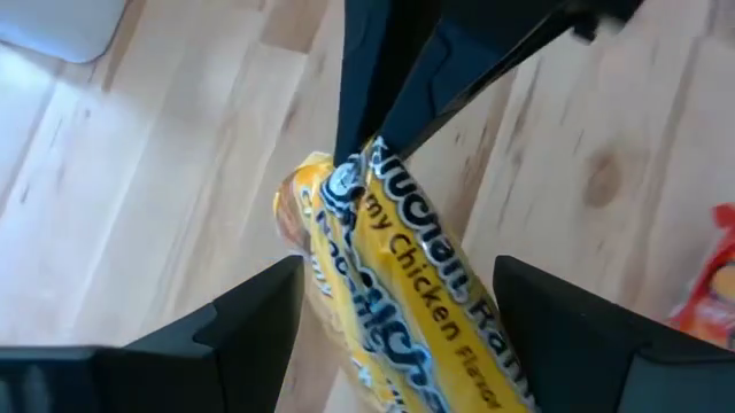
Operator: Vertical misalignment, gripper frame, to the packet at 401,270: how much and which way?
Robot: up: 0.009 m
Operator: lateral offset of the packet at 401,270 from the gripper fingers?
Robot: left: 0.002 m
